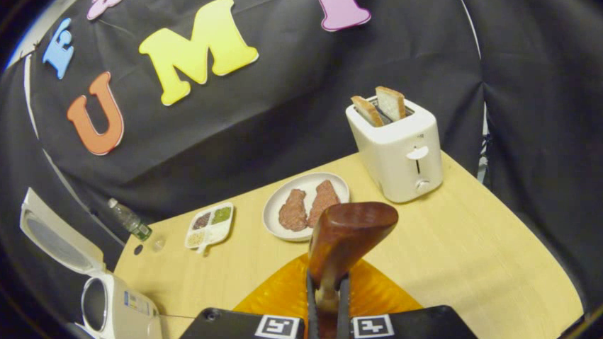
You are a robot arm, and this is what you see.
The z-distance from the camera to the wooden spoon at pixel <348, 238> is 0.073 m.
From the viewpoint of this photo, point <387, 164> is 0.360 m away.
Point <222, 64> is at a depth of 0.598 m.
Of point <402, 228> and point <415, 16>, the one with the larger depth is point <415, 16>.
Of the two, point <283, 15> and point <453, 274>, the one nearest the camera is point <453, 274>.
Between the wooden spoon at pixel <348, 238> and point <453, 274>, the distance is 0.299 m.
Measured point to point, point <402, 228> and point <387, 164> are 0.132 m apart.
